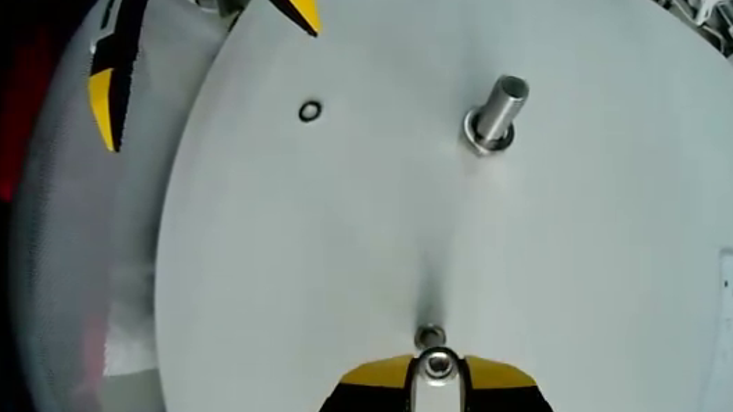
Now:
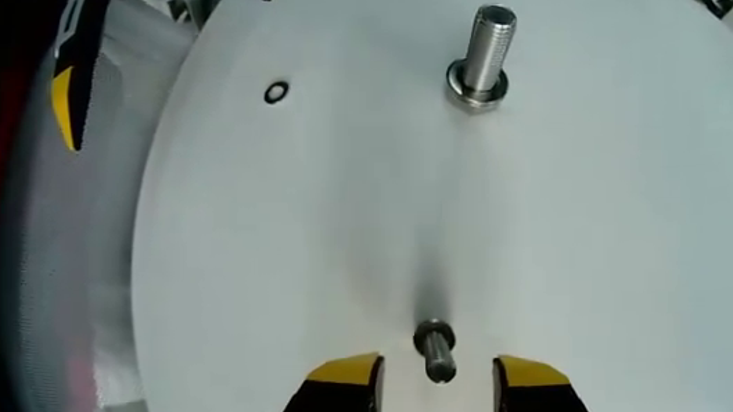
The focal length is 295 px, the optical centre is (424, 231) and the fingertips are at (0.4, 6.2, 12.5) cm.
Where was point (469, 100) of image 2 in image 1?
[479, 147]
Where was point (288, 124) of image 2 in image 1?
[318, 144]
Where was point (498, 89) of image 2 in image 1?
[505, 139]
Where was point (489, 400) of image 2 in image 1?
[457, 401]
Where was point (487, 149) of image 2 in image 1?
[490, 188]
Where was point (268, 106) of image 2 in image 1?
[301, 124]
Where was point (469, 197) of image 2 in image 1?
[470, 229]
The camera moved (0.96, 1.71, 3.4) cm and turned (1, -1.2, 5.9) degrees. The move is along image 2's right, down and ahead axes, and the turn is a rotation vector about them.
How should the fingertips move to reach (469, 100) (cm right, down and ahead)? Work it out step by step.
Match in image 1: (479, 147)
Lens distortion: too large to triangulate
Estimated depth: about 14.9 cm
Right of the camera: about 2.4 cm
Down from the camera: about -7.1 cm
Offset = (right, down, depth) - fingertips = (2.4, -7.1, 14.9) - (0.4, 6.2, 12.5) = (2.0, -13.3, 2.4) cm
If I closed now, would that point be between the fingertips? no
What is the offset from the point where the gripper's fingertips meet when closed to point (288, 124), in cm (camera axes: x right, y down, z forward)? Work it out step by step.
Match in image 1: (318, 144)
Lens distortion: too large to triangulate
Estimated depth: about 16.1 cm
Right of the camera: about -8.4 cm
Down from the camera: about -6.6 cm
Offset = (right, down, depth) - fingertips = (-8.4, -6.6, 16.1) - (0.4, 6.2, 12.5) = (-8.8, -12.8, 3.6) cm
If I closed now, would that point be between the fingertips? no
